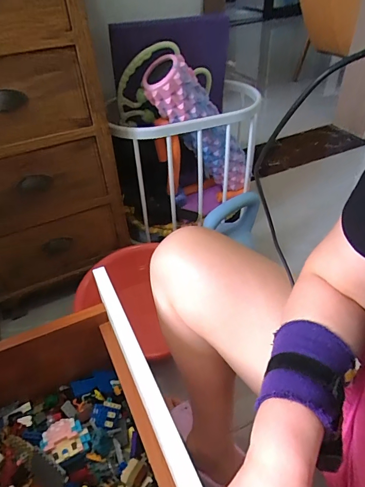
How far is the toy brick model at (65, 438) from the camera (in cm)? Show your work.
Edge pixels: (42, 450), (87, 428)
True size ≈ 7.6 cm
Size in the image = √((87 - 42)² + (450 - 428)²) = 50 px
Focal length ≈ 360 px
Distance = focal length · true size / size in the image = 360 · 7.6 / 50 = 54.7 cm
